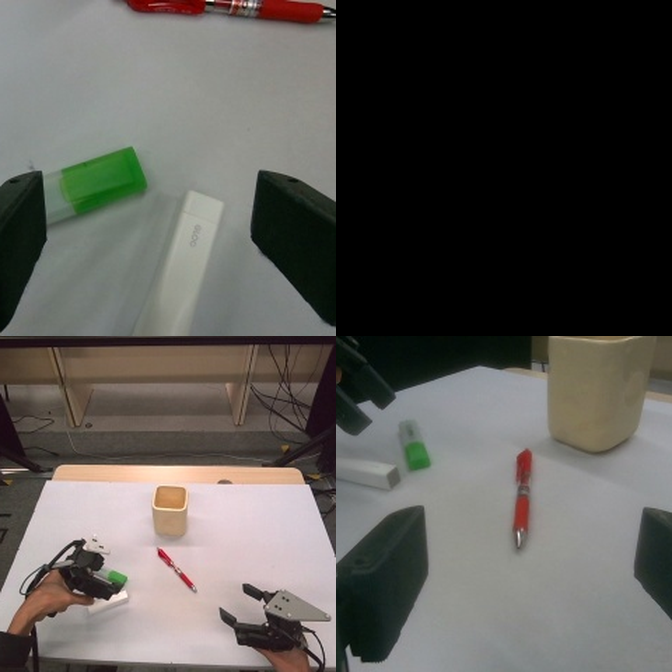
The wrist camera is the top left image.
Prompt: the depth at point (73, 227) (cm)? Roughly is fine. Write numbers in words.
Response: Fifteen centimetres

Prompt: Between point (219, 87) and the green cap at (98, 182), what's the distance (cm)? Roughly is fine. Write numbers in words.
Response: Ten centimetres

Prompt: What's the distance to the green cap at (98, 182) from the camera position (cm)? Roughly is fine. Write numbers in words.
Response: Fifteen centimetres

